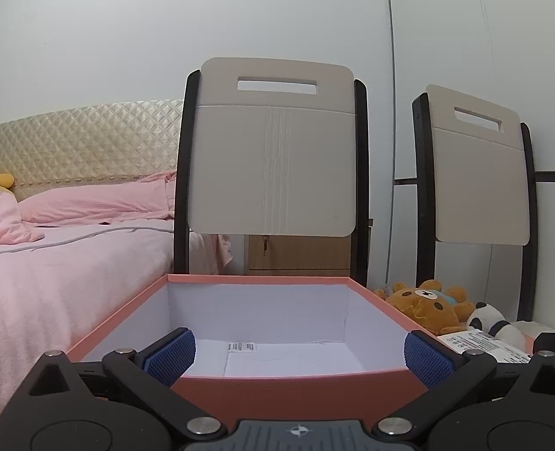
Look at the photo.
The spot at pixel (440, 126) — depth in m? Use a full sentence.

The estimated depth of the spot at pixel (440, 126) from the camera is 0.559 meters.

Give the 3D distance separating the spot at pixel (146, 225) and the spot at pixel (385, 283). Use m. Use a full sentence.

The Euclidean distance from the spot at pixel (146, 225) to the spot at pixel (385, 283) measures 1.177 meters.

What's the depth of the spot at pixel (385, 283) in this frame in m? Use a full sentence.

The spot at pixel (385, 283) appears at a camera distance of 1.462 meters.

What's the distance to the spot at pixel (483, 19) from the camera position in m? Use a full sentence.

The estimated depth of the spot at pixel (483, 19) from the camera is 0.709 meters.

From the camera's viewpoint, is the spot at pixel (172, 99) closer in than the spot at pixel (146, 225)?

No

